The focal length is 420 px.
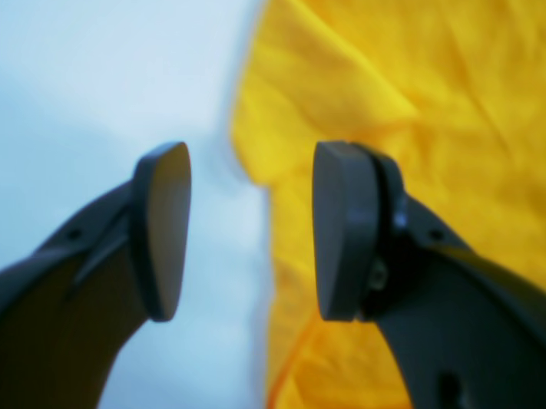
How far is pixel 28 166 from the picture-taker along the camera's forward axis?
229mm

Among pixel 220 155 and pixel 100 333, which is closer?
pixel 100 333

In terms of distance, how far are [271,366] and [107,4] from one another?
0.198 meters

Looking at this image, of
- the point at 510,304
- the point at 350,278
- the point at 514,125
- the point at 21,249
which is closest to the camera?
the point at 510,304

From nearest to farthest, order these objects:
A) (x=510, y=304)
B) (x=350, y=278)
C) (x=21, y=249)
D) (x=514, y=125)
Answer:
(x=510, y=304)
(x=350, y=278)
(x=514, y=125)
(x=21, y=249)

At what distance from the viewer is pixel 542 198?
0.542 feet

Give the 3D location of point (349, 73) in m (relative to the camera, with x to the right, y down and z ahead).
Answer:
(0.033, -0.057, 0.179)

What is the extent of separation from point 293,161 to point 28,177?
0.498ft

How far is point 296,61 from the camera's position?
0.605ft

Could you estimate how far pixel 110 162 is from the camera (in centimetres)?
21.5

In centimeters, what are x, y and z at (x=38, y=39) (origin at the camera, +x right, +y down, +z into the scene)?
(-12.7, -9.0, 22.1)

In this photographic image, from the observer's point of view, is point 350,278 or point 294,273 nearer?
point 350,278

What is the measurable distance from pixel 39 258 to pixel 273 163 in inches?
5.07

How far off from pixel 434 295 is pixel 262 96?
134 mm

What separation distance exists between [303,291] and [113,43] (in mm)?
156

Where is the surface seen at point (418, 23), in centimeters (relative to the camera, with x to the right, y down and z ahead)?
(6.0, -7.5, 17.2)

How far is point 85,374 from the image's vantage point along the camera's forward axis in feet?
0.258

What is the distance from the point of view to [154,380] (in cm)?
22.0

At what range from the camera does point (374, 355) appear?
7.39 inches

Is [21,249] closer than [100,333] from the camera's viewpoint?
No

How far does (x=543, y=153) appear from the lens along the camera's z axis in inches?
6.45

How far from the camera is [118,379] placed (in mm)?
226

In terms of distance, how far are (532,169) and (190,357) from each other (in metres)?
0.177
